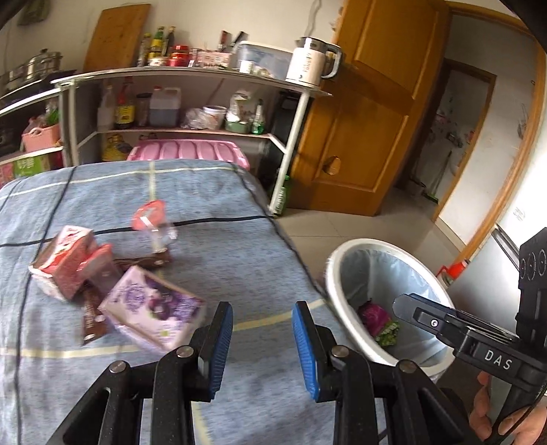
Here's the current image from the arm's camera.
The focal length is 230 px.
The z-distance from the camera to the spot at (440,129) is 242 cm.
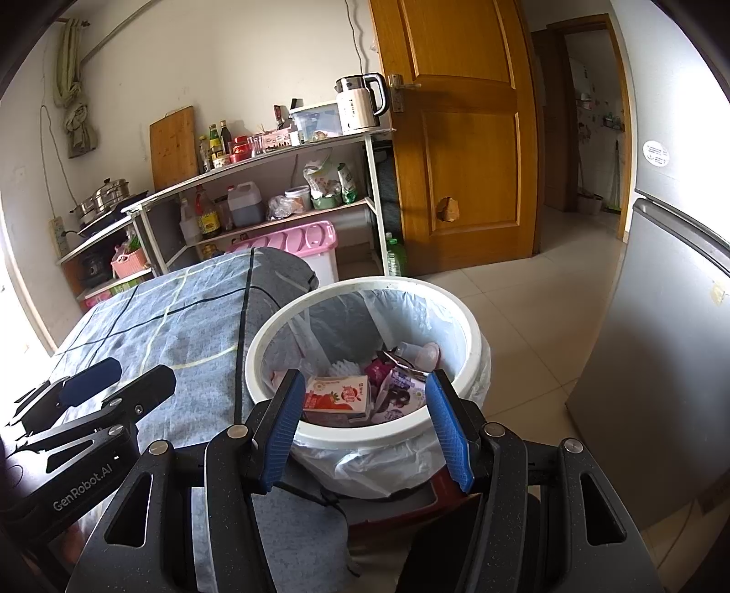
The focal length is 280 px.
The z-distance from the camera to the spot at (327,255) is 108 cm.
